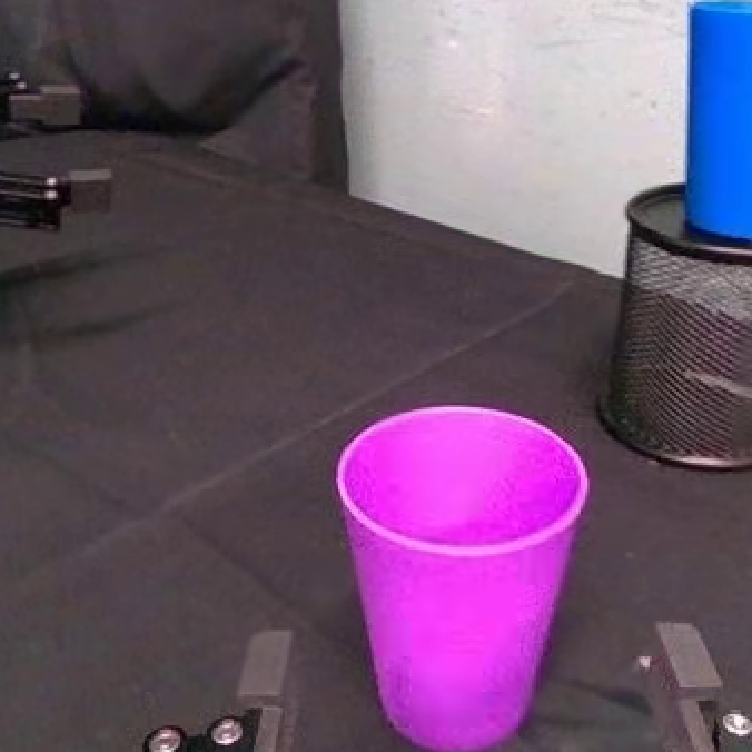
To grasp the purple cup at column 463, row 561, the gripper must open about 5.4 cm.
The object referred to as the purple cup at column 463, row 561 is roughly 9.4 cm long.
